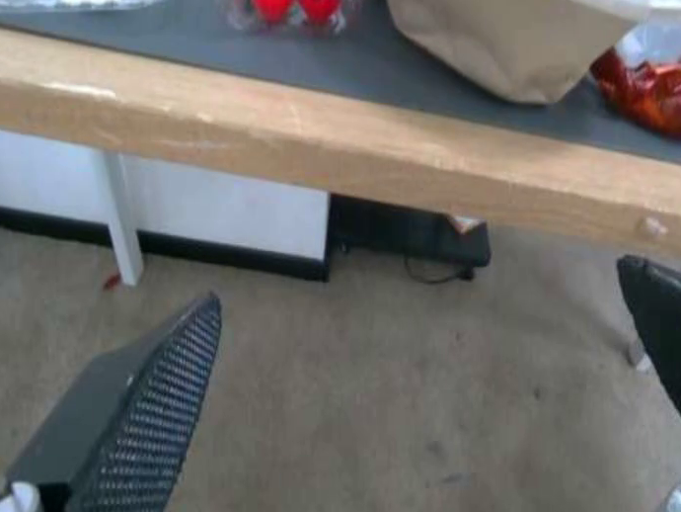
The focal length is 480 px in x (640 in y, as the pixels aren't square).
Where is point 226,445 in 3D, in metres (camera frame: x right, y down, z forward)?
(-0.204, 0.260, 0.889)

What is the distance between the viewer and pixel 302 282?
113.7 cm

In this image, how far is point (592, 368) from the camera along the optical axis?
1081 millimetres

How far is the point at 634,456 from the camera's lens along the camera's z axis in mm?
957

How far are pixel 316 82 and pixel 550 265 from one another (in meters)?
1.202

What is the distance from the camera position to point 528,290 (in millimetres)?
1209

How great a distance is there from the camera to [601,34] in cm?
19.2

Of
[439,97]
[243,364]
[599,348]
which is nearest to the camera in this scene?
[439,97]

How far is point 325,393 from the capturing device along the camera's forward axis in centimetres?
97.1

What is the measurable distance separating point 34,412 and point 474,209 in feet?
3.091

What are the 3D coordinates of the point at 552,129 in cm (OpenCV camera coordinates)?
(10.8, -4.8, 23.3)

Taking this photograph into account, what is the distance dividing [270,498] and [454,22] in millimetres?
747

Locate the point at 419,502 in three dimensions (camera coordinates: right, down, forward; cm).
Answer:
(14.8, 33.7, 85.8)

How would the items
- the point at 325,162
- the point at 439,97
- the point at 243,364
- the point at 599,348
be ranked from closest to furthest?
the point at 325,162 < the point at 439,97 < the point at 243,364 < the point at 599,348

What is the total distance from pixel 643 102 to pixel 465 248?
942 mm

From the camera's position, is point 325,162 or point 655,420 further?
point 655,420

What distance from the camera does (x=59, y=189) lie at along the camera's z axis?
1074mm

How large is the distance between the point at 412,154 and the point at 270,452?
0.759 meters

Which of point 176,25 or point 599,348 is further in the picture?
point 599,348

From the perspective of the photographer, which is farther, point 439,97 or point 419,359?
point 419,359

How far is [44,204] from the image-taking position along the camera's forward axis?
43.31 inches

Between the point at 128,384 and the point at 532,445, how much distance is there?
3.291ft

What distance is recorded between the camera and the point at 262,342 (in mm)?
1030
